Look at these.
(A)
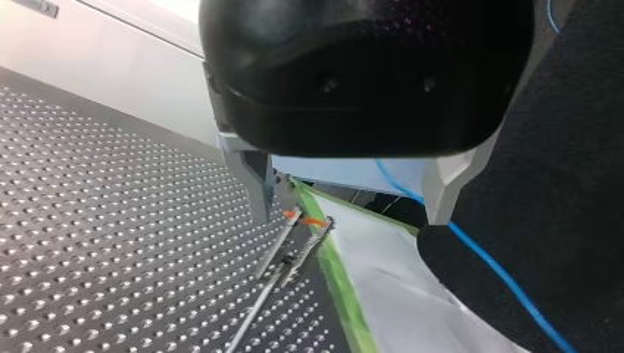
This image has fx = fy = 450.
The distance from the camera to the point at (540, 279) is 0.745 m.
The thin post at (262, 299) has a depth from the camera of 0.333 m.
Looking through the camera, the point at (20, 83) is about 0.603 m away.
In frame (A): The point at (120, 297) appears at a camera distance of 0.380 m.
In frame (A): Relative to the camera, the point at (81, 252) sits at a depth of 0.400 m.
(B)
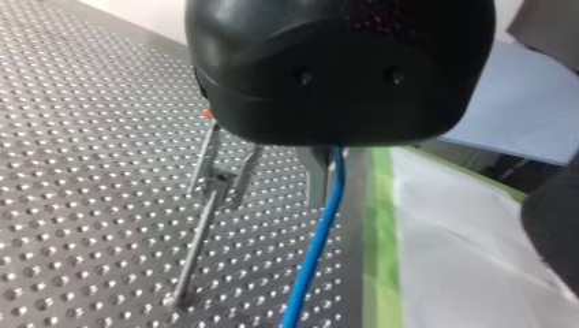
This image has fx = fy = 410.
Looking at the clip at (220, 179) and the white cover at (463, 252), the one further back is the white cover.
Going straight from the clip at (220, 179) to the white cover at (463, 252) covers 0.404 m.
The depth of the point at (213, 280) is 0.341 m.
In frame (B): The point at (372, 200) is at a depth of 0.530 m.
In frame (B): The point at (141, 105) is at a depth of 0.496 m.
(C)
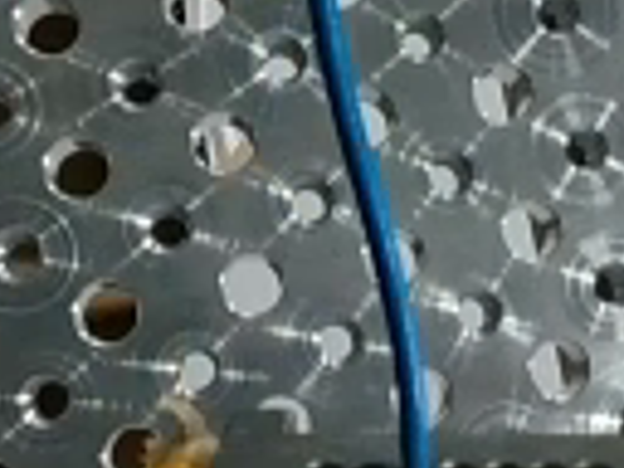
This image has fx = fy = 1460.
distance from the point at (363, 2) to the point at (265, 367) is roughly 0.053 m
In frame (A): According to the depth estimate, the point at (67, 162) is 0.503 m from the camera.
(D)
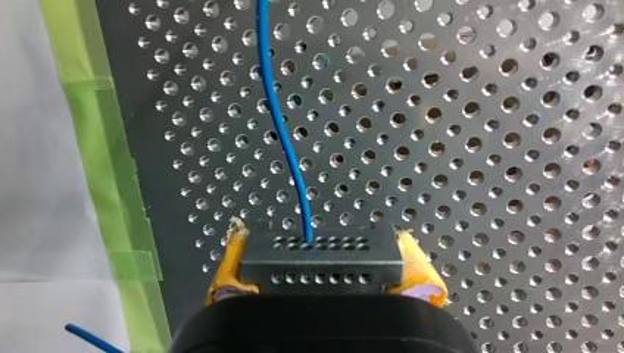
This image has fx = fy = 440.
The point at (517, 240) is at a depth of 0.271 m.
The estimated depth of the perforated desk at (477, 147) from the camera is 0.258 m.
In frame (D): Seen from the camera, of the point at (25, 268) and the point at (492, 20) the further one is the point at (25, 268).
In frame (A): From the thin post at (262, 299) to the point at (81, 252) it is 0.184 m.
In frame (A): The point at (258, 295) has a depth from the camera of 0.476 m.
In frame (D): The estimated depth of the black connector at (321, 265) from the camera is 0.108 m.
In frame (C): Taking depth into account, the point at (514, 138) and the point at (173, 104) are 0.048 m apart.
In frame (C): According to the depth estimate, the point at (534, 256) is 0.205 m from the camera.
